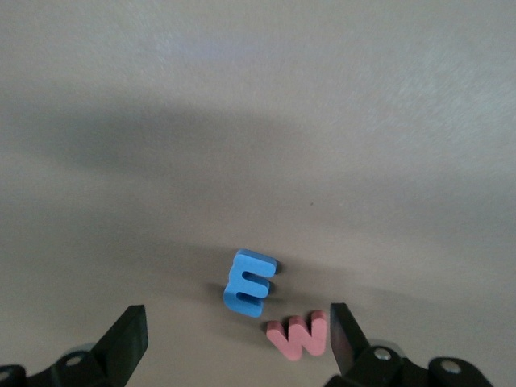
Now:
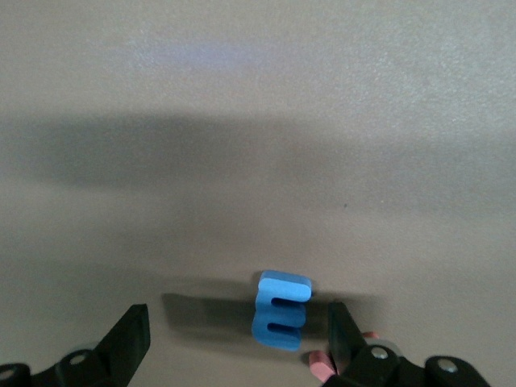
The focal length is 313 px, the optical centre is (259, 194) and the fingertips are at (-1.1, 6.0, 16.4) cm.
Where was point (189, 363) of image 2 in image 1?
[165, 317]
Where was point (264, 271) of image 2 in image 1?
[239, 249]
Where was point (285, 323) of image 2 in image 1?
[251, 293]
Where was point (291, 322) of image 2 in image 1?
[256, 293]
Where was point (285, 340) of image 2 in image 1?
[250, 308]
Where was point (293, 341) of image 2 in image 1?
[256, 309]
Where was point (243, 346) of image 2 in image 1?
[213, 309]
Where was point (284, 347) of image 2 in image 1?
[248, 313]
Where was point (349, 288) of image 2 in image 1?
[307, 270]
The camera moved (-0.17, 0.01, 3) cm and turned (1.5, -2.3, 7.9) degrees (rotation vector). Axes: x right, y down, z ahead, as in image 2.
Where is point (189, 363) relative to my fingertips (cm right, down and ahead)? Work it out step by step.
In image 1: (165, 317)
Lens distortion: small
With the camera's turn undone = (165, 317) rotated by (-1.5, 2.3, -7.9) degrees = (196, 336)
Disparity in y = 336 - 363 = -27 px
Pixels from centre = 336 - 194 = 142 px
Depth = (focal length · move down - pixels from centre · move ahead) / disparity = (313 · 0.01 - 142 · 3) / (-27) = (3.13 - 426) / (-27) = -422.87 / (-27) = 15.7 cm
Right of the camera = (x - centre x) · depth / focal length = (189 - 259) · 15.7 / 313 = -3.5 cm
Down from the camera = (y - centre y) · depth / focal length = (363 - 194) · 15.7 / 313 = 8.5 cm
Offset = (right, down, depth) - fingertips = (-3.5, 8.5, 15.7) - (-1.1, 6.0, 16.4) = (-2.4, 2.5, -0.7) cm
Would the fingertips close on that exact spot? no
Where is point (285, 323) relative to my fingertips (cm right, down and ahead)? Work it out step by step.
In image 1: (251, 293)
Lens distortion: small
With the camera's turn undone = (251, 293) rotated by (-1.5, 2.3, -7.9) degrees = (278, 301)
Disparity in y = 301 - 323 = -22 px
Pixels from centre = 301 - 194 = 107 px
Depth = (focal length · move down - pixels from centre · move ahead) / disparity = (313 · 0.01 - 107 · 3) / (-22) = (3.13 - 321) / (-22) = -317.87 / (-22) = 14.4 cm
Right of the camera = (x - centre x) · depth / focal length = (285 - 259) · 14.4 / 313 = 1.2 cm
Down from the camera = (y - centre y) · depth / focal length = (323 - 194) · 14.4 / 313 = 5.9 cm
Offset = (right, down, depth) - fingertips = (1.2, 5.9, 14.4) - (-1.1, 6.0, 16.4) = (2.3, -0.1, -2.0) cm
Would the fingertips close on that exact spot? maybe
